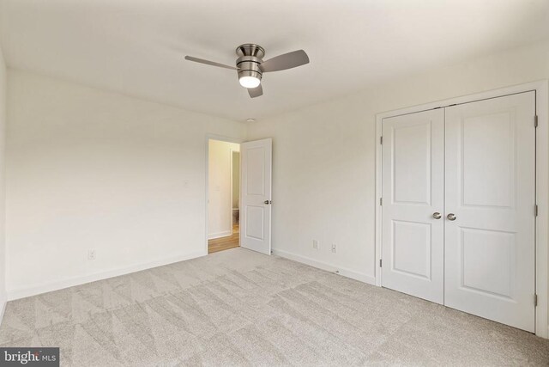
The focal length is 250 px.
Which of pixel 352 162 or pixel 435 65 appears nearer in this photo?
pixel 435 65

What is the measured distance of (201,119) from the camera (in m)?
4.28

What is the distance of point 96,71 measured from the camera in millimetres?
2703

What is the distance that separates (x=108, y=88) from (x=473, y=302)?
186 inches

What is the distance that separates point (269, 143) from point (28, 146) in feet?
10.2

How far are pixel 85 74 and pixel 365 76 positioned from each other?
308cm

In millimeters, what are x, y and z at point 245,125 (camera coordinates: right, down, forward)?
(-568, -1137, 4992)

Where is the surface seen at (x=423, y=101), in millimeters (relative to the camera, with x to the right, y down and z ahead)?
(1610, -882, 2730)

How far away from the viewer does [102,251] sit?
3.27 m

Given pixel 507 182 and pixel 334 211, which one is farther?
pixel 334 211

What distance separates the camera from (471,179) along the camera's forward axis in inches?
95.7

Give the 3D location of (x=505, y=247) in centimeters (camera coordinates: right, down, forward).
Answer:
(207, 57, 226)

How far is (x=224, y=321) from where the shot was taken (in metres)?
2.29

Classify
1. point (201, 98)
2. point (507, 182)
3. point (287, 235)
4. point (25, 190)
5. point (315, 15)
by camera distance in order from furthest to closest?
point (287, 235), point (201, 98), point (25, 190), point (507, 182), point (315, 15)

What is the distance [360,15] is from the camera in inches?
71.0

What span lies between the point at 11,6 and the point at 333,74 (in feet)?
8.63

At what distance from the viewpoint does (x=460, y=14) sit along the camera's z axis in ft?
5.82

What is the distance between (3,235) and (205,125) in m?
2.81

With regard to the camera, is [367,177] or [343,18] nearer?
[343,18]

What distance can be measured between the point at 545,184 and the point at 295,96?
2.66 m

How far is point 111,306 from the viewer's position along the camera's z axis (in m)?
2.54

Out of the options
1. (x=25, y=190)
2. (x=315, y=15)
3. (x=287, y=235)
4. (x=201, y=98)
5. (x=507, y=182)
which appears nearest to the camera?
(x=315, y=15)

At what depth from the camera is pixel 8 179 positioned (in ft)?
8.66
